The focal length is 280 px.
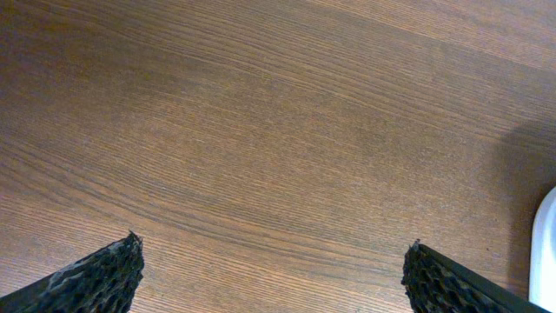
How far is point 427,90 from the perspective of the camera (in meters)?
0.300

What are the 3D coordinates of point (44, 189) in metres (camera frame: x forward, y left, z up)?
(0.249, 0.208, -0.029)

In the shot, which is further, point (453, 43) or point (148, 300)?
point (453, 43)

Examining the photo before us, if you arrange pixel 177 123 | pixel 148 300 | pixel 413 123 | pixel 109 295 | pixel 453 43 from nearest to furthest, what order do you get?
pixel 109 295 < pixel 148 300 < pixel 177 123 < pixel 413 123 < pixel 453 43

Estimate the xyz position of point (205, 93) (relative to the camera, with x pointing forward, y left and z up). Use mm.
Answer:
(280, 72, 63)

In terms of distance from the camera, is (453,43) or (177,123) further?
(453,43)

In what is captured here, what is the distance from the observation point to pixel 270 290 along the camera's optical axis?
0.809 feet

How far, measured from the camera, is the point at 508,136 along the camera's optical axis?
0.297 m

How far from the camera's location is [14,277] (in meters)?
0.233

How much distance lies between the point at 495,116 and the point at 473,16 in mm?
124

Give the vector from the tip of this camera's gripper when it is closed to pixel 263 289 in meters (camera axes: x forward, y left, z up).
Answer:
(0.151, 0.012, -0.082)

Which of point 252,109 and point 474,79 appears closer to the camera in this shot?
point 252,109

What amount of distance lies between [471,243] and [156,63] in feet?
1.169

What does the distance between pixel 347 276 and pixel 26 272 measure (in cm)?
27.5

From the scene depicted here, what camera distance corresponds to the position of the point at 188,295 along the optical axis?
240 mm

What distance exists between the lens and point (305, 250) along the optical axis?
0.256 meters

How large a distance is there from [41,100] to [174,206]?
164mm

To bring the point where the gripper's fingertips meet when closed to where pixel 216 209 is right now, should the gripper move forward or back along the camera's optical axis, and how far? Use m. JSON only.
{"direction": "forward", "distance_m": 0.162}

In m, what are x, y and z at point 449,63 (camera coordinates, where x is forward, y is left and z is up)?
(0.310, -0.190, 0.103)

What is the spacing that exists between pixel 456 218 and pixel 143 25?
1.217 ft

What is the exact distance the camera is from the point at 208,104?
27.8 cm

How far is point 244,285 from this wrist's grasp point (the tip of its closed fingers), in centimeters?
17.2

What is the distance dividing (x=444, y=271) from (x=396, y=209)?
206 mm

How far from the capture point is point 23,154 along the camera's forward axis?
25.4 cm

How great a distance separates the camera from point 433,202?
0.903 ft

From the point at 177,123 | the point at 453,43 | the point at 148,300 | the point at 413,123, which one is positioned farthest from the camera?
the point at 453,43

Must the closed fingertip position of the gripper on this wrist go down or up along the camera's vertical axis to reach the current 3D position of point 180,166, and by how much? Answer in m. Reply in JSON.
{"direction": "up", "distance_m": 0.025}
